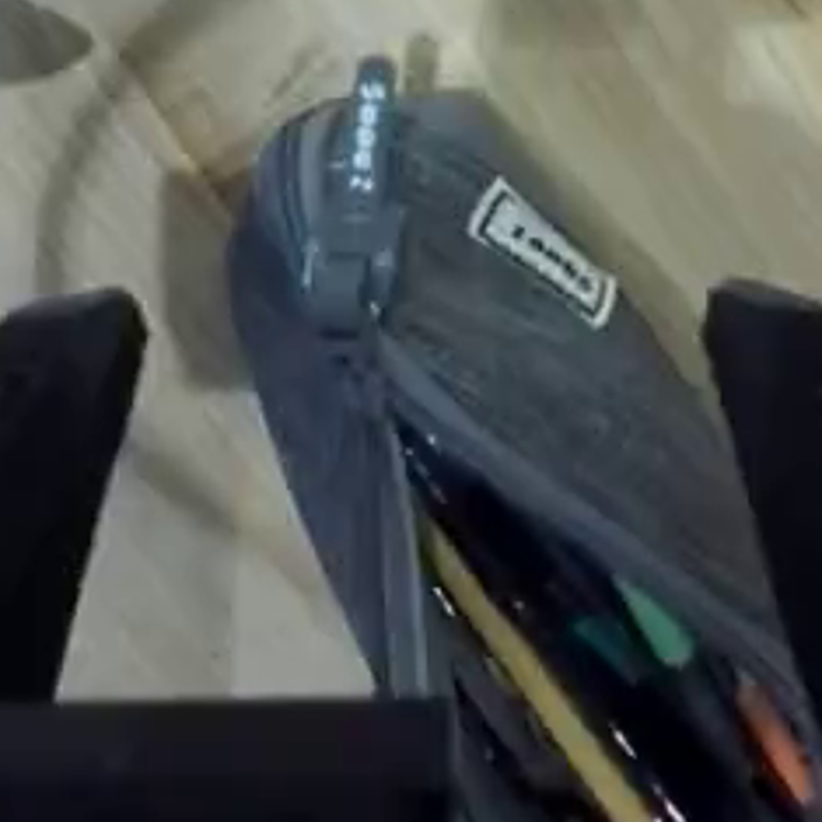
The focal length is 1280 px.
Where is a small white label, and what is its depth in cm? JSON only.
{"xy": [512, 229], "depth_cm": 28.0}
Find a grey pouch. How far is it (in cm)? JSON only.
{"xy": [435, 320], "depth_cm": 24.7}
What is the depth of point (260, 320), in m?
0.297
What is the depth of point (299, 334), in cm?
27.8
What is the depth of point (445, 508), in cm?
29.3
